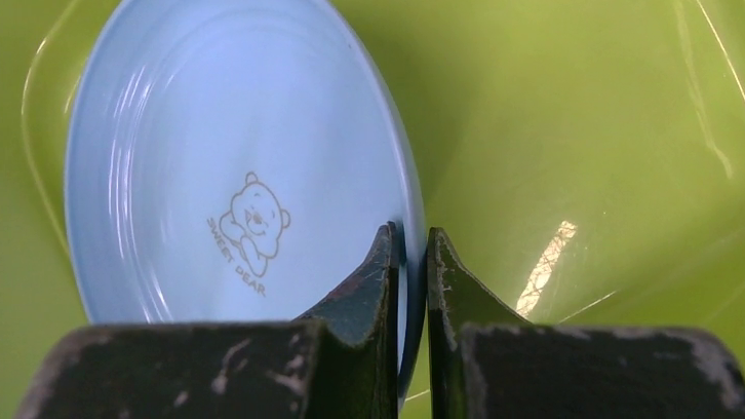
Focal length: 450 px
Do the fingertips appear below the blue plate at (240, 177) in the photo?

Yes.

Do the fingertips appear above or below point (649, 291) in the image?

In the image, the fingertips are above point (649, 291).

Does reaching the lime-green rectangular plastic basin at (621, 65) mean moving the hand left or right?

To bring the tool in line with the lime-green rectangular plastic basin, nudge it right.

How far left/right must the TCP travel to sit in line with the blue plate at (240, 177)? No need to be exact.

The TCP must translate sideways to align with the blue plate, by 3 in to the left.

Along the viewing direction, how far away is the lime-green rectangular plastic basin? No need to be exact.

The distance between the lens and the lime-green rectangular plastic basin is 8 in.

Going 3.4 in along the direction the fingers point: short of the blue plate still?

No.

